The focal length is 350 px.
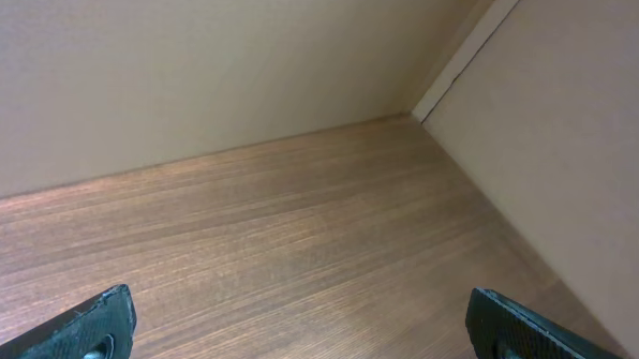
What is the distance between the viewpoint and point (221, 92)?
0.43 metres

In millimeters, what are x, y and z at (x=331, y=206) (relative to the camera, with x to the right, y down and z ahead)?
(18, 40, 522)

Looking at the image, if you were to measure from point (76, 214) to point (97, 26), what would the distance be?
23.0 cm

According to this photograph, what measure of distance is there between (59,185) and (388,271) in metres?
0.43

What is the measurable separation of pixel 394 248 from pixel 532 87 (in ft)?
1.12

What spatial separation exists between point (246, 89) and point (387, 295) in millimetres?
324

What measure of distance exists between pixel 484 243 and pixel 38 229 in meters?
0.61

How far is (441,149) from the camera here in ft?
2.25

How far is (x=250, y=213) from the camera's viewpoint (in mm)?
474

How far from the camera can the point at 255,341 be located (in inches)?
14.82

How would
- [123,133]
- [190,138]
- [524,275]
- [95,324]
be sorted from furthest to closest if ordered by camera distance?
[524,275] > [190,138] > [123,133] > [95,324]

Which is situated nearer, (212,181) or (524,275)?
(212,181)

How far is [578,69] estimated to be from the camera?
504mm

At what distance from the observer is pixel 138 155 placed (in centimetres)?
44.1

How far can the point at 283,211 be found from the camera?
0.49 metres

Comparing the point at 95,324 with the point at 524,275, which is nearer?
the point at 95,324

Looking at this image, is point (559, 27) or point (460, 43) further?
point (460, 43)

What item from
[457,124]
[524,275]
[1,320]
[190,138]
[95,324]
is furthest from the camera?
[457,124]

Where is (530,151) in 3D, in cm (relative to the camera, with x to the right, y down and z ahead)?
(34.7, -4.6, 57.8)

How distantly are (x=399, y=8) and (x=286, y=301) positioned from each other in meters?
0.41

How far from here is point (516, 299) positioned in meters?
0.51

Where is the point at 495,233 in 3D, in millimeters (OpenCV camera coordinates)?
(293, 89, 585)

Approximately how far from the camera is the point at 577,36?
0.50 m
